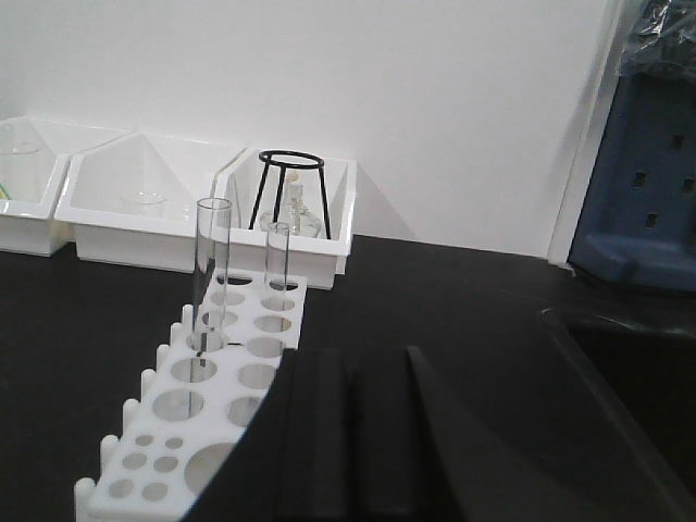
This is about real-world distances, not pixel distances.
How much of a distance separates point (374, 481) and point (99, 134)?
787 millimetres

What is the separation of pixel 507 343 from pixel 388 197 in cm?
31.2

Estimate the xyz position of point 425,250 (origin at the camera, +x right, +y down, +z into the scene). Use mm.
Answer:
(115, 12, 785)

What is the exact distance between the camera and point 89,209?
0.573 metres

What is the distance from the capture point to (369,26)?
2.353 ft

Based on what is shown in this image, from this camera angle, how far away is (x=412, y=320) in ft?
1.886

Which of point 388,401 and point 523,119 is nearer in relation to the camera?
point 388,401

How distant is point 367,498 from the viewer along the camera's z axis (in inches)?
2.84

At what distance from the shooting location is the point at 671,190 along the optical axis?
76.2 centimetres

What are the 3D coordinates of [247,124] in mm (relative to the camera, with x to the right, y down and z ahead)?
(-141, -167, 762)

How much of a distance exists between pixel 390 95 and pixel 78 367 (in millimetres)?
517

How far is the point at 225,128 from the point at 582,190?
0.518 meters

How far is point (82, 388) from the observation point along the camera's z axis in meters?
0.404

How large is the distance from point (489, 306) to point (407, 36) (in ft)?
1.219

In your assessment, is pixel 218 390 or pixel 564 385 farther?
pixel 564 385

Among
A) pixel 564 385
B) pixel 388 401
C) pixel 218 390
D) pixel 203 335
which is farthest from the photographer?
pixel 564 385

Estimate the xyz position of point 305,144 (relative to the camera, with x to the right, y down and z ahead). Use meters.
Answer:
(-0.060, -0.141, 0.770)

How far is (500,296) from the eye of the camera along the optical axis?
666 millimetres

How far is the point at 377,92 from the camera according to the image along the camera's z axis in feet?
2.446

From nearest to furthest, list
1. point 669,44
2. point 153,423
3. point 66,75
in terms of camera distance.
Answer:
point 153,423 → point 669,44 → point 66,75

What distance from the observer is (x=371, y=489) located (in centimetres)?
7.4

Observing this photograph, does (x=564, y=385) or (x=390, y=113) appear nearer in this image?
(x=564, y=385)

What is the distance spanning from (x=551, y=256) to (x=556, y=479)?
49.3cm
